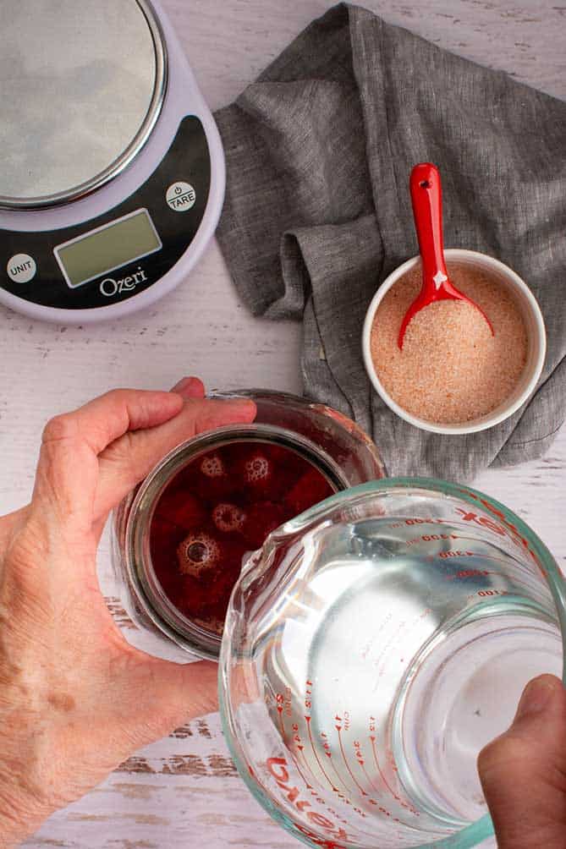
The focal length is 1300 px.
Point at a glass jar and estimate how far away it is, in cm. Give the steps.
Position in the image: (140, 504)
Endpoints: (125, 604), (329, 408)
Apparent span = √((329 − 125)² + (604 − 408)²) = 283 px
Physical span ≈ 12.5 cm
Depth = focal length × physical span / apparent span = 1300 × 12.5 / 283 = 57.4 cm
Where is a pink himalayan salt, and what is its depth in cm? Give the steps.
Position in the image: (450, 348)
Endpoints: (376, 369), (525, 328)
Apparent span = √((525 − 376)² + (369 − 328)²) = 155 px
Physical span ≈ 7.6 cm
Depth = focal length × physical span / apparent span = 1300 × 7.6 / 155 = 63.7 cm
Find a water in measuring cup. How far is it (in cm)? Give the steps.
Position in the image: (403, 670)
Endpoints: (349, 844), (456, 523)
Apparent span = √((456 − 349)² + (844 − 523)²) = 338 px
Physical span ≈ 13.4 cm
Depth = focal length × physical span / apparent span = 1300 × 13.4 / 338 = 51.5 cm
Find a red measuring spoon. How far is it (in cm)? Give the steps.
Position in the image: (431, 245)
Endpoints: (402, 349), (424, 162)
Apparent span = √((424 − 402)² + (349 − 162)²) = 188 px
Physical span ≈ 8.9 cm
Depth = focal length × physical span / apparent span = 1300 × 8.9 / 188 = 61.5 cm
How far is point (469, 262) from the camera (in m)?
0.64
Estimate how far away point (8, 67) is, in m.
0.61
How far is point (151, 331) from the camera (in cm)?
67.6
